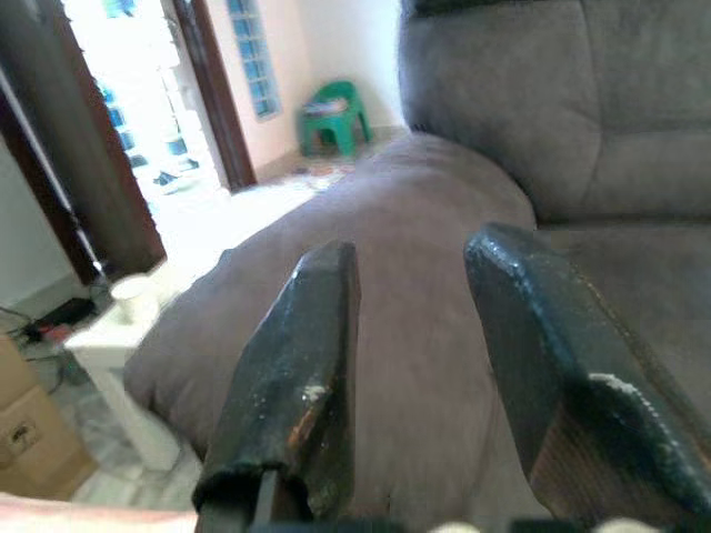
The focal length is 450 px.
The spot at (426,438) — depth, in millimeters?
approx. 285 millimeters
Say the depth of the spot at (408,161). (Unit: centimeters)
approx. 60.2 centimeters
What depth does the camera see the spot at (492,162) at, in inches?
approx. 26.2 inches
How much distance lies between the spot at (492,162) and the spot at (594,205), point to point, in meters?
approx. 0.154 meters
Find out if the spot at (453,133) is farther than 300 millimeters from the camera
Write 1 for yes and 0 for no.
1
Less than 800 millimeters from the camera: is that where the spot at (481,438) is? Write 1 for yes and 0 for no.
1
